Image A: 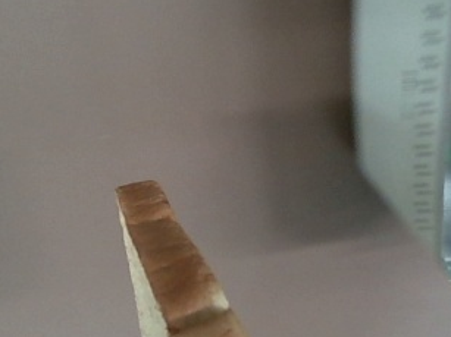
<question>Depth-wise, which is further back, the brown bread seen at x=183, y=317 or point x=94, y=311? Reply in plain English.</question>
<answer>From the camera's viewpoint, the farther of the brown bread seen at x=183, y=317 and point x=94, y=311 is point x=94, y=311.</answer>
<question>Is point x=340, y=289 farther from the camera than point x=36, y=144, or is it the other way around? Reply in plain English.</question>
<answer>Of point x=340, y=289 and point x=36, y=144, the more remote from the camera is point x=340, y=289.</answer>
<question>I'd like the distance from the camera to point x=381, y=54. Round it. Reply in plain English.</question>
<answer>The z-distance from the camera to point x=381, y=54 is 39 cm.</answer>
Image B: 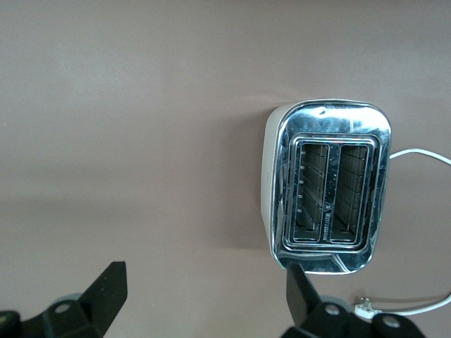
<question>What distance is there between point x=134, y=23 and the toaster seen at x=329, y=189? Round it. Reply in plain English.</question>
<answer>Point x=134, y=23 and the toaster seen at x=329, y=189 sit about 45 cm from each other.</answer>
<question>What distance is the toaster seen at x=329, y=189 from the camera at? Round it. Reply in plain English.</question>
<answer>In this image, the depth of the toaster seen at x=329, y=189 is roughly 37 cm.</answer>
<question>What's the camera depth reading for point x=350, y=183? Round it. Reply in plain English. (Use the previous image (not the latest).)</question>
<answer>Along the camera's viewing axis, point x=350, y=183 is 51 cm out.</answer>
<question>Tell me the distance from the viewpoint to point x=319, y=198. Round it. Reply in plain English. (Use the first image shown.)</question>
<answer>Along the camera's viewing axis, point x=319, y=198 is 51 cm out.</answer>
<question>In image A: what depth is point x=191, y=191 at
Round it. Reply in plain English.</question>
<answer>Seen from the camera, point x=191, y=191 lies at a depth of 49 cm.</answer>
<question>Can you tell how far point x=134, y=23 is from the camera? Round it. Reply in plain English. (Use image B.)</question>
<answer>Looking through the camera, point x=134, y=23 is about 50 cm away.</answer>
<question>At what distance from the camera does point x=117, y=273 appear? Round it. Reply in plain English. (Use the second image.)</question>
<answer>Point x=117, y=273 is at a depth of 14 cm.</answer>
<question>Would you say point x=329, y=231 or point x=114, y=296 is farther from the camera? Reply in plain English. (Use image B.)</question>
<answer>In terms of distance to the camera, between point x=329, y=231 and point x=114, y=296 the larger belongs to point x=329, y=231.</answer>
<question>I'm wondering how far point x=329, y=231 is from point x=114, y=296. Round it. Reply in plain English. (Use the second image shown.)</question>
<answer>The 3D distance between point x=114, y=296 and point x=329, y=231 comes to 32 cm.</answer>
